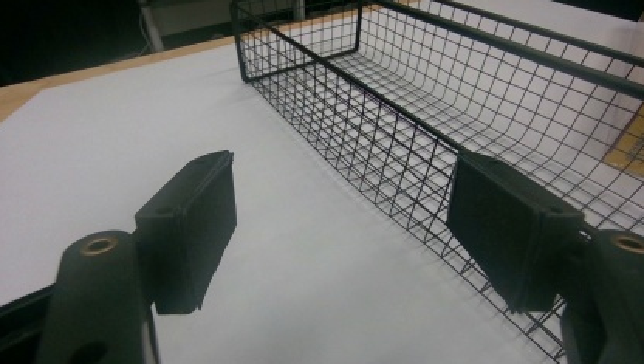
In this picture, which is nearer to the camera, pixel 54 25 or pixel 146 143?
pixel 146 143

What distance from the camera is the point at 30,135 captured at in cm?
28.0

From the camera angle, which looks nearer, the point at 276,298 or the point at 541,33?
the point at 276,298

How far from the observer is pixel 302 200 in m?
0.228

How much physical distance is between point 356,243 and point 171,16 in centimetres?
181.4

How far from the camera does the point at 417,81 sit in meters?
0.352

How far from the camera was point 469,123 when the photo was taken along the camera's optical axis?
295 mm

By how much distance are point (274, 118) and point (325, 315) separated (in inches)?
7.34

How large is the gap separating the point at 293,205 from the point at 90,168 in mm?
158

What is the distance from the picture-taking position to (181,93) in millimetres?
334

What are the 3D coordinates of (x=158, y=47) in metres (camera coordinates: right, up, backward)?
(-0.764, 0.630, -1.564)

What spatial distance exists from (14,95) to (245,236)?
314mm

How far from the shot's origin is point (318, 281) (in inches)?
7.19

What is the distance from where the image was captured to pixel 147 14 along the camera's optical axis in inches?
57.72

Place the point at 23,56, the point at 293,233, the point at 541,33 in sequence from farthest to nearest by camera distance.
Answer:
the point at 23,56
the point at 541,33
the point at 293,233

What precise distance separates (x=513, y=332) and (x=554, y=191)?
0.120 meters

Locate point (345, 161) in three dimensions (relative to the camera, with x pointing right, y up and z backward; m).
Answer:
(0.018, 0.015, -0.257)

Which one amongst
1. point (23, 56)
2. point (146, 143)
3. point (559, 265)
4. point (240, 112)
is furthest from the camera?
point (23, 56)

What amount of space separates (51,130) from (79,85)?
0.085 metres

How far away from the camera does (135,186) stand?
0.771 ft

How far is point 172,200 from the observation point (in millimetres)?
77

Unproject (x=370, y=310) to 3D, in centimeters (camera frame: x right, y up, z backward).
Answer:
(2.5, -6.5, -17.1)

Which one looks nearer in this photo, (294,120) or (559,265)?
(559,265)
